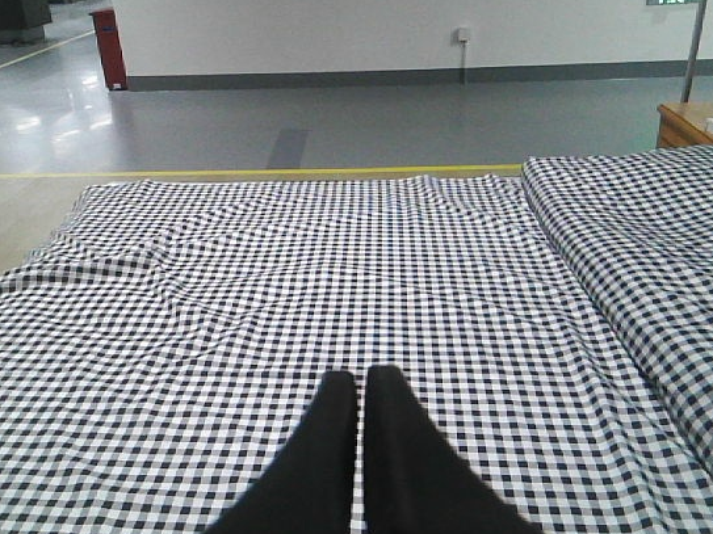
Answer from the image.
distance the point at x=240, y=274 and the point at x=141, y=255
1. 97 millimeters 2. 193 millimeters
2

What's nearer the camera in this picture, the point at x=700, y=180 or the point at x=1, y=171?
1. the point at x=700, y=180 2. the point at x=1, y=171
1

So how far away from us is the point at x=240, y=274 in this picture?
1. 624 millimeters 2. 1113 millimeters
2

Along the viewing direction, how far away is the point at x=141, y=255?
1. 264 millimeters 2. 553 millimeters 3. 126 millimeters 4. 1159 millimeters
4

